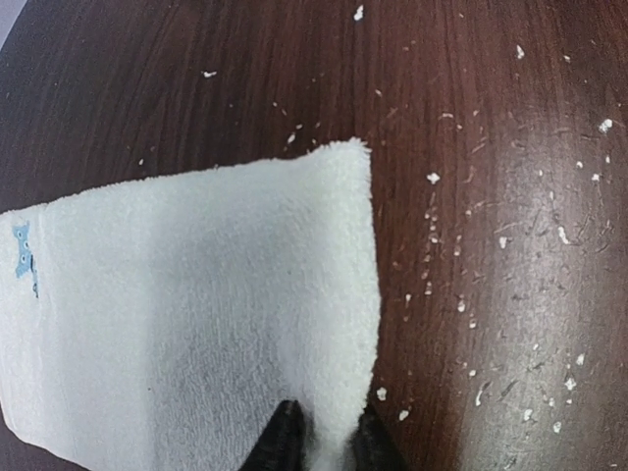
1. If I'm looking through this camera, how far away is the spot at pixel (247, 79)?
0.119 meters
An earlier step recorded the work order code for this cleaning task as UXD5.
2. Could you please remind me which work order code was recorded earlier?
The code was UXD5.
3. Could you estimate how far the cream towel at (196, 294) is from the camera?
0.111 meters
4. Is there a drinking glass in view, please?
No, there is no drinking glass in view.
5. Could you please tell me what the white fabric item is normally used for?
A cloth like this is normally used for wiping or drying things.
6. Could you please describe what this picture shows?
A white cloth with a small blue design near one edge lies on a dark brown wood-grain surface scattered with small pale crumbs or bits.
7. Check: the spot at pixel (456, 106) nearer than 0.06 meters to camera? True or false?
False
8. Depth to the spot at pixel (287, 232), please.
0.105 meters
